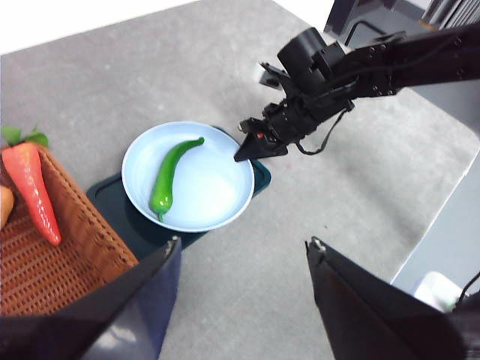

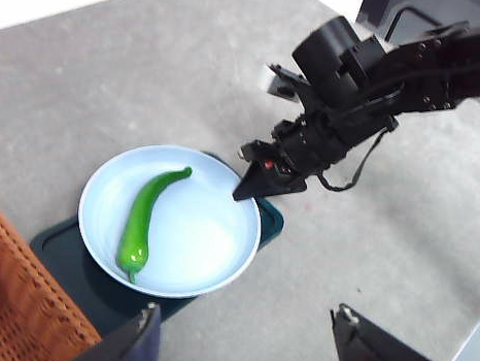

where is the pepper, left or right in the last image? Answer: left
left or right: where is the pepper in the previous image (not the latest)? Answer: left
